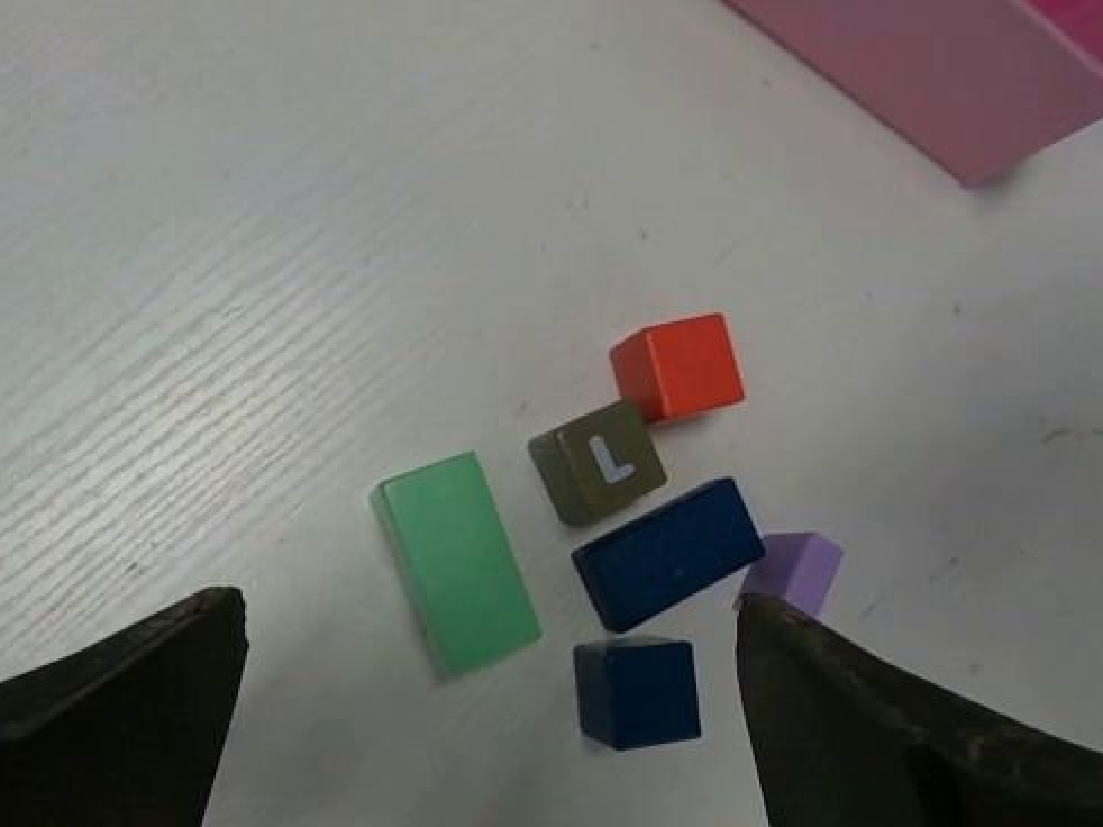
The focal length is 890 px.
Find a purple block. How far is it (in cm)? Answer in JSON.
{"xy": [796, 569], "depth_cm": 28.5}
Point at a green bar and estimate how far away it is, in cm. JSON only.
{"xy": [436, 513], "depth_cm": 25.3}
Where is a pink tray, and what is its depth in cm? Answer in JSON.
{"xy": [980, 59], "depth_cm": 29.4}
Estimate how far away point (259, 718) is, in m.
0.263
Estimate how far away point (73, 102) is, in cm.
26.0
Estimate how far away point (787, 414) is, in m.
0.321
